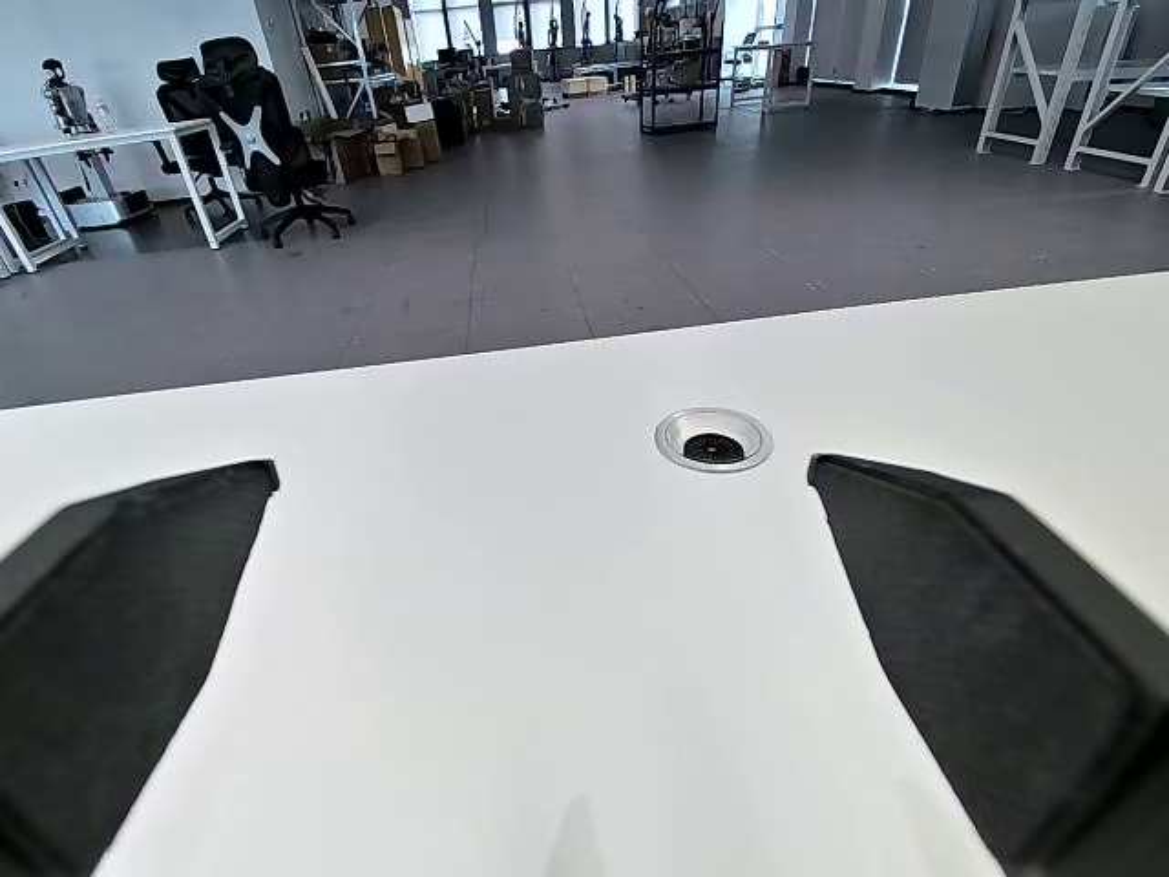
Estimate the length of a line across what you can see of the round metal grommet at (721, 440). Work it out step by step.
Physical size ≈ 6.7 cm
Endpoints: (656, 440), (771, 440)
Apparent size = 771 - 656 = 115 px
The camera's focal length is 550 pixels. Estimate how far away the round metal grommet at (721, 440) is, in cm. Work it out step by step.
Depth = focal length * physical size / apparent size = 550 * 6.7 / 115 = 32.0 cm
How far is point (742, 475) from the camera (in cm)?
30.1
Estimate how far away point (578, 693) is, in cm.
20.5
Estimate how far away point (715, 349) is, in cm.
43.2
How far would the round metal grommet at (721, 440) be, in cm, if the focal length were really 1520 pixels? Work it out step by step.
Depth = focal length * physical size / apparent size = 1520 * 6.7 / 115 = 88.6 cm
